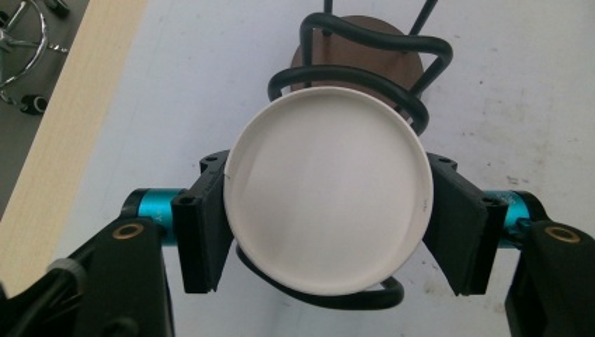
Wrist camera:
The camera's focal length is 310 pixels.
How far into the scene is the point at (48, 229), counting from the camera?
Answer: Approximately 26.8 centimetres.
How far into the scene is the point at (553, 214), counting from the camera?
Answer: Approximately 23.0 centimetres.
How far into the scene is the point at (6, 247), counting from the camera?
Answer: Approximately 27.0 centimetres.
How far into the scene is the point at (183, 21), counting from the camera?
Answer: Approximately 27.5 centimetres.
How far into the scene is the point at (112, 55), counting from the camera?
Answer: Approximately 29.0 centimetres.
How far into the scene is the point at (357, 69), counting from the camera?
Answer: Approximately 12.0 centimetres.
